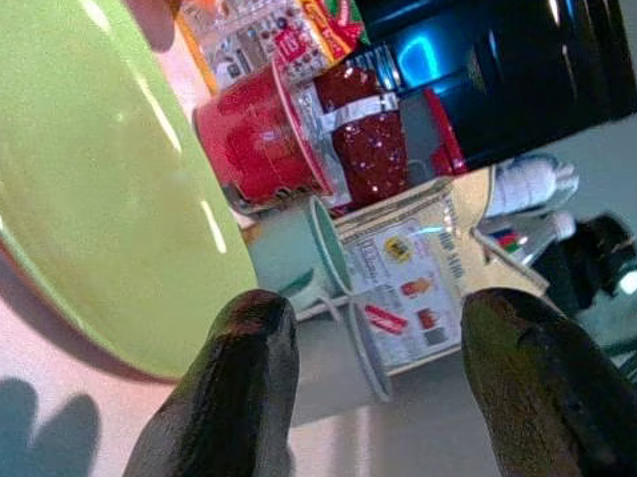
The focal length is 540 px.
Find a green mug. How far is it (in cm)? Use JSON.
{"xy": [296, 249], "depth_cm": 38.5}
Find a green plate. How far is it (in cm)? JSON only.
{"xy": [83, 159], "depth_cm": 24.9}
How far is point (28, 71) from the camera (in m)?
0.23
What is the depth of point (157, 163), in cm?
32.2
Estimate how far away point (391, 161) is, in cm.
54.0
